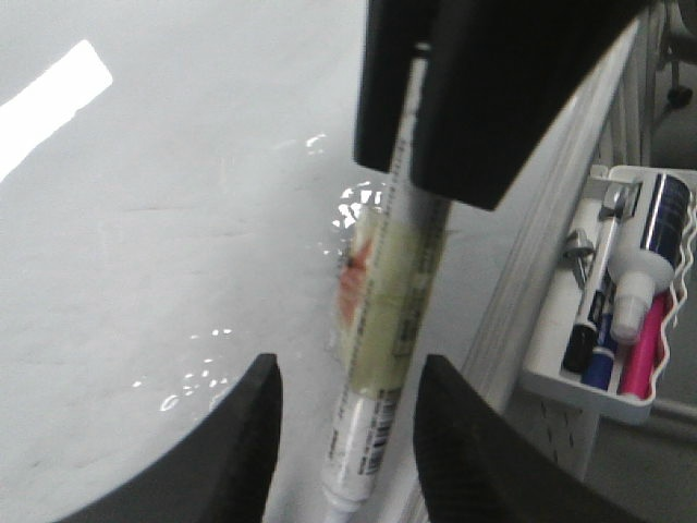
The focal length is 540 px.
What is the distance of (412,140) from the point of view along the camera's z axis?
0.107 m

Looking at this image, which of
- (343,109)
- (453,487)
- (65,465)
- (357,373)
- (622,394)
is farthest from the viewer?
(622,394)

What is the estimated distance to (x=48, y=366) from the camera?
154 millimetres

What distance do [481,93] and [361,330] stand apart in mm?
59

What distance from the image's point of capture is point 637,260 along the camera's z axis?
1.251ft

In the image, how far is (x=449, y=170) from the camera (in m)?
0.103

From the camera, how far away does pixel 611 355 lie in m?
0.373

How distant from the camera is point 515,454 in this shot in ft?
0.254

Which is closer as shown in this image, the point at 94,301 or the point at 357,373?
the point at 357,373

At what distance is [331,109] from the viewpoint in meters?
0.235

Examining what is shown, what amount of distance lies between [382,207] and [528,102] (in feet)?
0.125

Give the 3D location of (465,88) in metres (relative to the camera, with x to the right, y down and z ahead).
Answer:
(0.021, -0.027, 0.095)

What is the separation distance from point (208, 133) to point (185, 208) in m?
0.034

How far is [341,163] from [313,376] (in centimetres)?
8.9

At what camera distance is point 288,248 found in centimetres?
20.0

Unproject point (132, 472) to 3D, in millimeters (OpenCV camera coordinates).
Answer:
(-61, 65, 153)

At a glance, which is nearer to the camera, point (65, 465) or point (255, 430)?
point (255, 430)

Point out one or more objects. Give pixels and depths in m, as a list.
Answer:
- white tray (545, 377): 0.368 m
